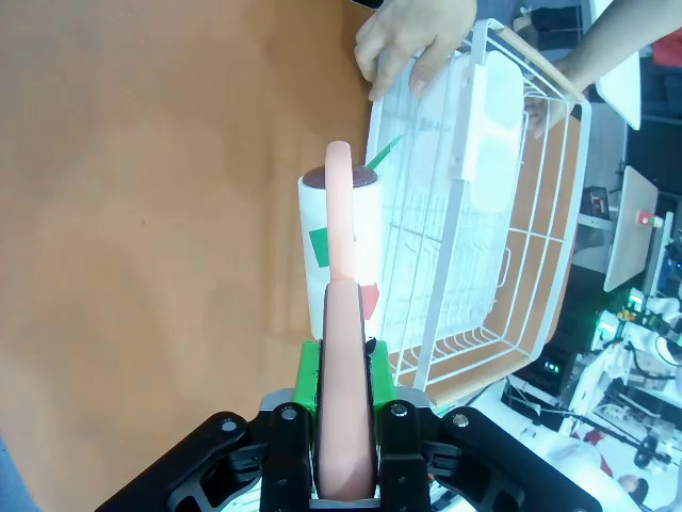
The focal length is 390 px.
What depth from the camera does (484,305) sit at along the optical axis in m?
0.67

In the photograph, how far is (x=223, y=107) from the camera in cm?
33.1

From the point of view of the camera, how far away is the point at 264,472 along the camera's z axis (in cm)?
8.2

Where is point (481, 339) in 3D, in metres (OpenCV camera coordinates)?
(0.253, 0.140, 0.654)

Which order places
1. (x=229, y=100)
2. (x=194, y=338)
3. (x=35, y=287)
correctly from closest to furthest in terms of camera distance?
(x=35, y=287)
(x=229, y=100)
(x=194, y=338)

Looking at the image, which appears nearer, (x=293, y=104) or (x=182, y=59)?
(x=182, y=59)

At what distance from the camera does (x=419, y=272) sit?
536mm

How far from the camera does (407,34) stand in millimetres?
306

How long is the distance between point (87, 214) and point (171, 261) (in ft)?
0.30

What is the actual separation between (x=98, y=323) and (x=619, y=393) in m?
4.52

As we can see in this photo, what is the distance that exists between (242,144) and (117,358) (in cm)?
24.2

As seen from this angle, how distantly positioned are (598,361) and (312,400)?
218.7cm

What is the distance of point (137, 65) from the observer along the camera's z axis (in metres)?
0.27

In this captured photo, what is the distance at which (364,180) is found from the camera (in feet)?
0.63

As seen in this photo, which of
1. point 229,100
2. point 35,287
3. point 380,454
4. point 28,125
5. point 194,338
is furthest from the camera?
point 194,338

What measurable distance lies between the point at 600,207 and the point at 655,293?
224.7 centimetres

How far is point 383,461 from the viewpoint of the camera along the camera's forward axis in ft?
0.28

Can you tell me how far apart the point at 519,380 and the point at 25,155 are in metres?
2.69

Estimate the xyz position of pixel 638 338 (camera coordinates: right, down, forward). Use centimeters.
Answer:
(145.7, 37.4, 145.9)

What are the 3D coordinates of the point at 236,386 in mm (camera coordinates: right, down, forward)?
(-118, 141, 412)

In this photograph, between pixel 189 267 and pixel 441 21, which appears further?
pixel 189 267

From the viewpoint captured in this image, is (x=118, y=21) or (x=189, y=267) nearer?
(x=118, y=21)

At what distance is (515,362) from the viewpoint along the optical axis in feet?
1.82
